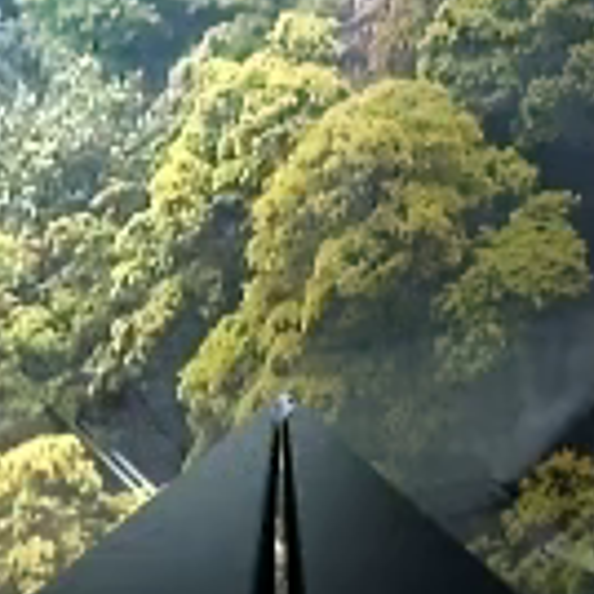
Compare the depth of the point at 50,46 and the point at 334,237. Which is farther? Tell me briefly.

Probably the point at 334,237.

i need the depth for the point at 188,427
Tell me briefly.

Looks like 363 millimeters.

So how far away from us is the point at 135,294 in this picture? Tell me briefly.

Estimated at 345 millimeters.

Give me the range from the camera to the point at 59,356. Tell me briefly.

About 338 millimeters from the camera.

depth from camera for the point at 86,90
Tell me briefly.

About 325 millimeters from the camera.

Distance from the point at 334,237 to the point at 86,90? Tell me briefly.

About 102 millimeters apart.

